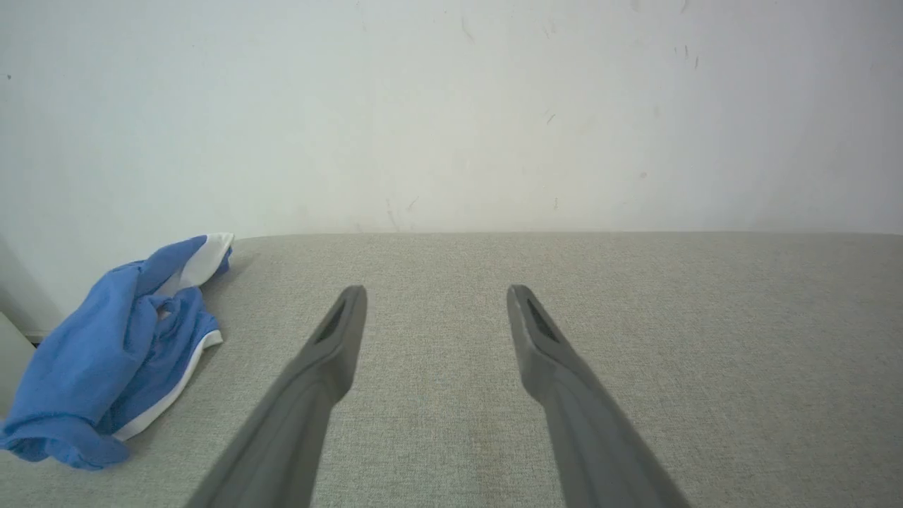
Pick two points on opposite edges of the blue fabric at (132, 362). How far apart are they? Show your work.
Physical span ≈ 8.6 cm
Endpoints: (67, 317), (172, 390)
Span in pixels = √((172 − 67)² + (390 − 317)²) = 128 px
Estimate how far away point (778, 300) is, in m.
0.312
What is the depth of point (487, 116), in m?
0.474
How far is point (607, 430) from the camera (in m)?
0.061
